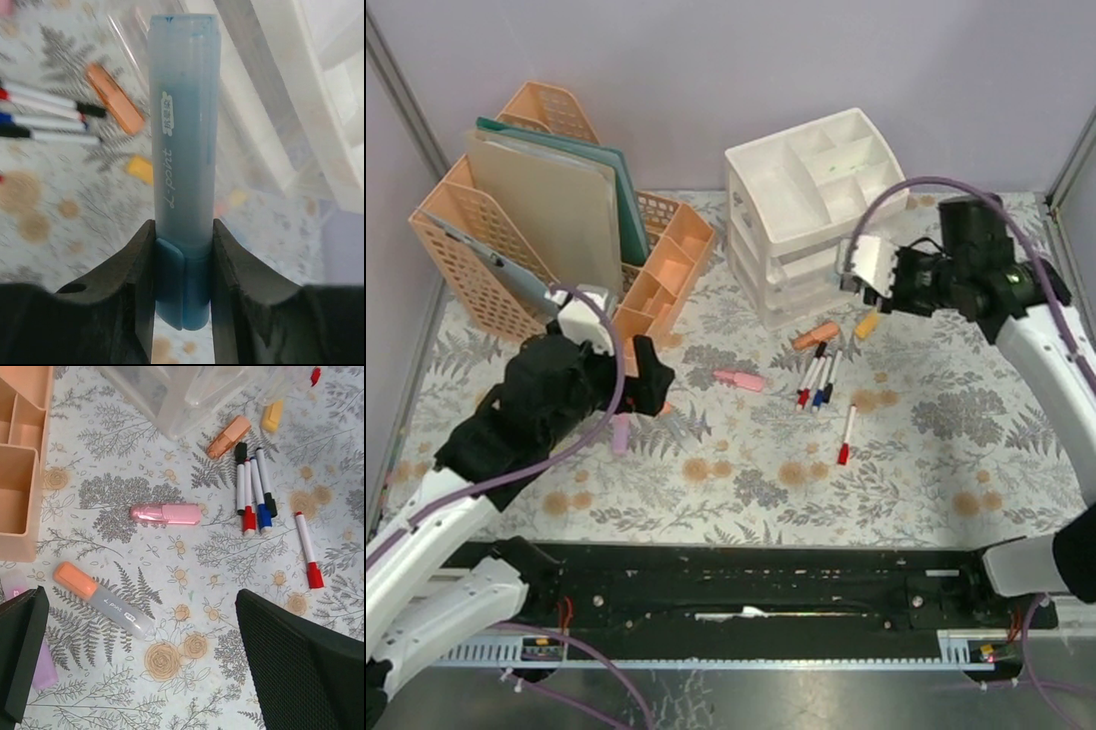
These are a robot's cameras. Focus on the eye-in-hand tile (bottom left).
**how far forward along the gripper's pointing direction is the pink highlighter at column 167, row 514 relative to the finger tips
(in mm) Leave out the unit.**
200

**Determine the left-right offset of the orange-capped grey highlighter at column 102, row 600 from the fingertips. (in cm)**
left 4.2

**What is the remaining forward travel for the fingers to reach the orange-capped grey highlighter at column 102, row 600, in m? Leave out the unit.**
0.098

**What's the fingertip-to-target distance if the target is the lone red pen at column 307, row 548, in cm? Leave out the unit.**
35.1

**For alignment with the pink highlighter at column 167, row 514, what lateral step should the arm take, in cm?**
right 2.8

